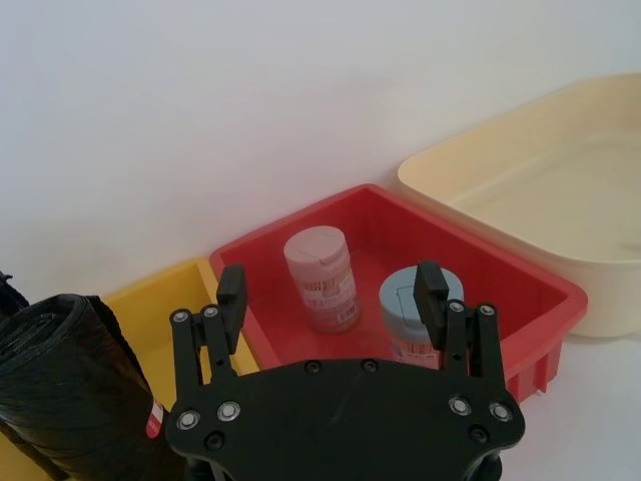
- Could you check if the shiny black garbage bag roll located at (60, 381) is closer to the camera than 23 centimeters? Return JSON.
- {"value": true}
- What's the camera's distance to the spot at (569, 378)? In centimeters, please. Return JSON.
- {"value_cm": 25.6}
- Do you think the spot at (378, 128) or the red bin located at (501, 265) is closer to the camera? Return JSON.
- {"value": "red bin located at (501, 265)"}
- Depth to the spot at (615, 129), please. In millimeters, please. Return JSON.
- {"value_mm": 491}
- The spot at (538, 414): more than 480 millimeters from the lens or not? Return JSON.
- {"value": false}
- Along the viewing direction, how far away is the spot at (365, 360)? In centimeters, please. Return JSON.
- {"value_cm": 11.8}
